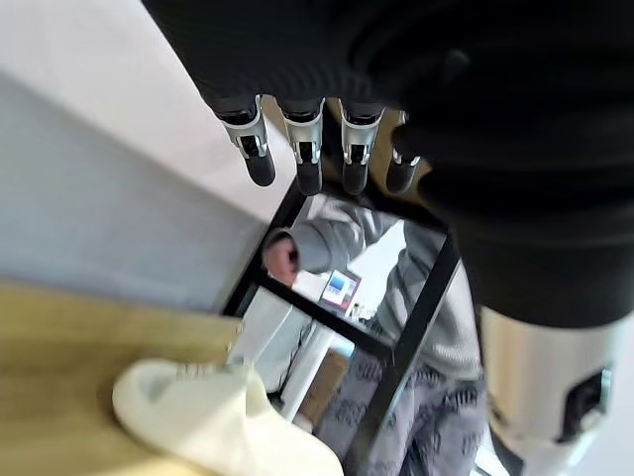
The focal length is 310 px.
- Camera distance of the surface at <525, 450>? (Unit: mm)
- 81 mm
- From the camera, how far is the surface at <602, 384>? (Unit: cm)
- 6.7 cm
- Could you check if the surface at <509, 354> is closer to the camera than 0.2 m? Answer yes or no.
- Yes
